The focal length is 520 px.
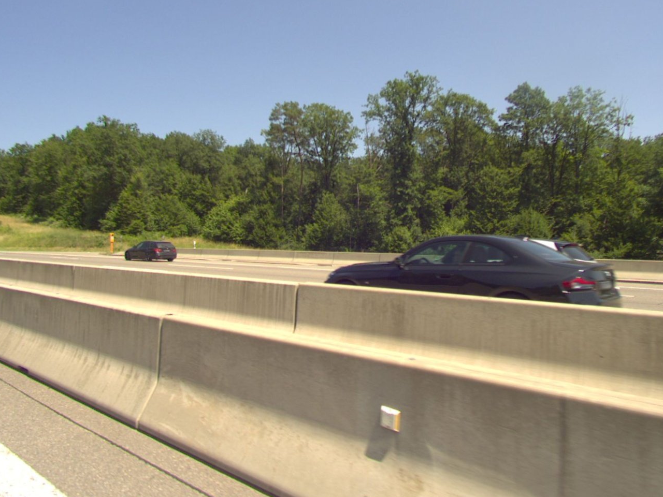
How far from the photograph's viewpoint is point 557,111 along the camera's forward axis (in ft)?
179

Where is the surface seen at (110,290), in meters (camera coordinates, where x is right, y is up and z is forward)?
(-3.70, -0.67, 8.72)

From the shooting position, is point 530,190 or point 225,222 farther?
point 225,222

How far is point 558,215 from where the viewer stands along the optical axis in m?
64.1

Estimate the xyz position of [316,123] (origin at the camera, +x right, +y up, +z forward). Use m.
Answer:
(-1.98, 15.91, 66.78)

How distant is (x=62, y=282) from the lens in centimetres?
1006

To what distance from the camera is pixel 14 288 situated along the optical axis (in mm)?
11663

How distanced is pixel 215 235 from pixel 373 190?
75.9 feet

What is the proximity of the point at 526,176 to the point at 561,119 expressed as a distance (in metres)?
9.65

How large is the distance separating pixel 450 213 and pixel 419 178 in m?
5.64

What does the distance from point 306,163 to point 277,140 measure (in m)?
6.54

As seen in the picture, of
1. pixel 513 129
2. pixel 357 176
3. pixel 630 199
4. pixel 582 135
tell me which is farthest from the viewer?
pixel 357 176

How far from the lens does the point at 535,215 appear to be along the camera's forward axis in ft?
164

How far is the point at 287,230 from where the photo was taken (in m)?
72.0

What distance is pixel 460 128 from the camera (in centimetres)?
6045

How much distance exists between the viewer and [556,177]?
66.5 m

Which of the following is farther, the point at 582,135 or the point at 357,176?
the point at 357,176

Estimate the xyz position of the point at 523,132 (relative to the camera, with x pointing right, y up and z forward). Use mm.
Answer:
(22661, 13285, 60179)

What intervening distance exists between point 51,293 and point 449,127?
5477 centimetres

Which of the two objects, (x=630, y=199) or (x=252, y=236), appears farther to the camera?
(x=252, y=236)

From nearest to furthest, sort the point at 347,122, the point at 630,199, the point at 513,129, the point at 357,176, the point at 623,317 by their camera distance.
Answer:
the point at 623,317 → the point at 630,199 → the point at 513,129 → the point at 347,122 → the point at 357,176

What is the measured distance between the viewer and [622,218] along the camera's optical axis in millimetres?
47783

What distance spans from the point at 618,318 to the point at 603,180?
61.1 metres
